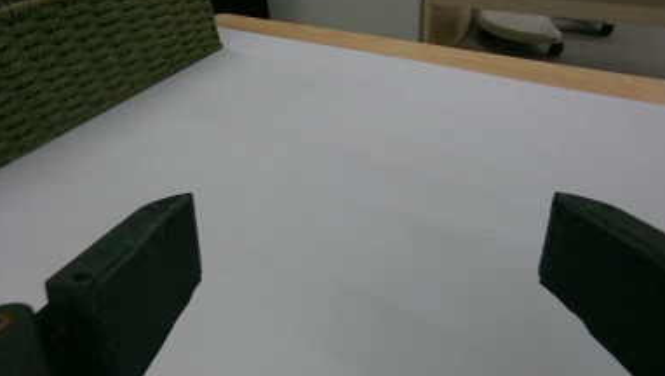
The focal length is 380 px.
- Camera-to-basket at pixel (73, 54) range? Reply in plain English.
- About 14.7 inches.
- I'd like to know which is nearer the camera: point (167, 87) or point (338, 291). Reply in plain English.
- point (338, 291)
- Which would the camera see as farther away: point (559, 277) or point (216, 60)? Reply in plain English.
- Farther: point (216, 60)
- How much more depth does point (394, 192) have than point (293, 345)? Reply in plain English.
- Around 3.0 inches deeper.
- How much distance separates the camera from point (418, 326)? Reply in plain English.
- Maybe 8.1 inches.
